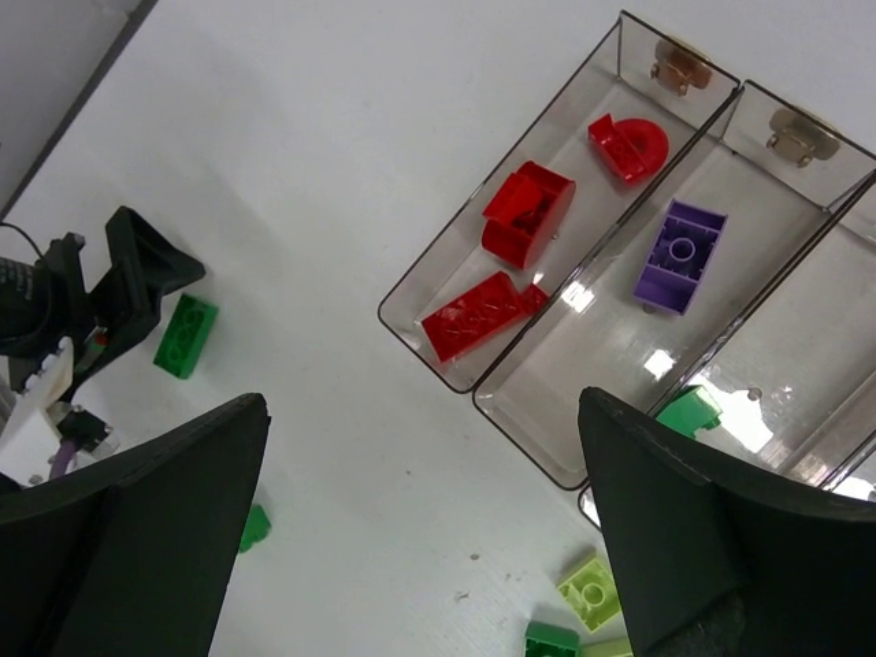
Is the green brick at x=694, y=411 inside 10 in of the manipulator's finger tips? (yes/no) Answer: Yes.
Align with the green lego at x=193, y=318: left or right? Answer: Left.
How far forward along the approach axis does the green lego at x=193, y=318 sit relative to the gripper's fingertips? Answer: 20.6 cm.
